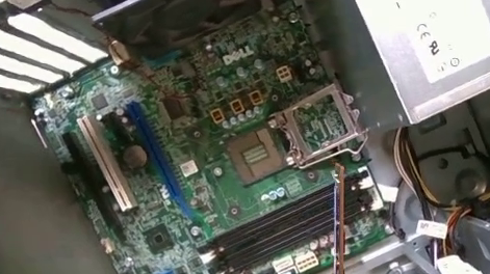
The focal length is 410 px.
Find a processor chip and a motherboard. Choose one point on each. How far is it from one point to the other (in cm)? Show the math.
Processor chip: at (254, 152), depth ≈ 36.0 cm
Motherboard: at (198, 152), depth ≈ 36.0 cm
Gap across the image ≈ 4.9 cm
Depth gap = 36.0 − 36.0 = 0.0 cm
Distance = √(gap across the image² + depth gap²) = √(4.9² + 0.0²) = 4.9 cm
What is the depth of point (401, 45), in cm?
21.8
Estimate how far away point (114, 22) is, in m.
0.223
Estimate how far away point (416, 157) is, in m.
0.365
